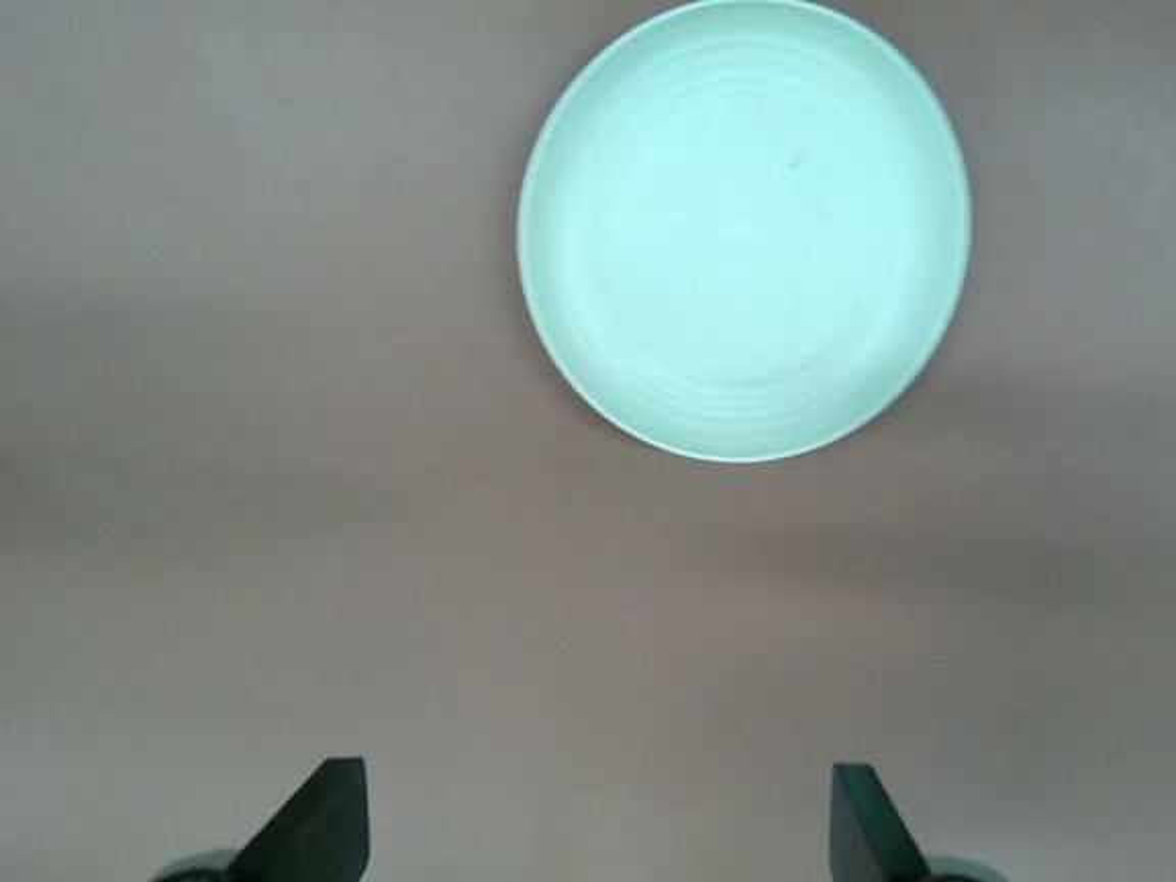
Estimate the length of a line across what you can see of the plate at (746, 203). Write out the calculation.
True size ≈ 22.9 cm
Edges: (517, 230), (968, 230)
Size in pixels = 968 − 517 = 451 px
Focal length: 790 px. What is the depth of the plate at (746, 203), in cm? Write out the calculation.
Distance from the camera = focal length × true size ÷ size in pixels = 790 × 22.9 ÷ 451 = 40.1 cm
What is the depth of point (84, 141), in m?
0.410
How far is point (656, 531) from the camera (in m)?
0.475
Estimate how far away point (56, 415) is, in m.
0.461
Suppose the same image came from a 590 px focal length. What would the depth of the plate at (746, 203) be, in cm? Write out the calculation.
Distance from the camera = focal length × true size ÷ size in pixels = 590 × 22.9 ÷ 451 = 30.0 cm
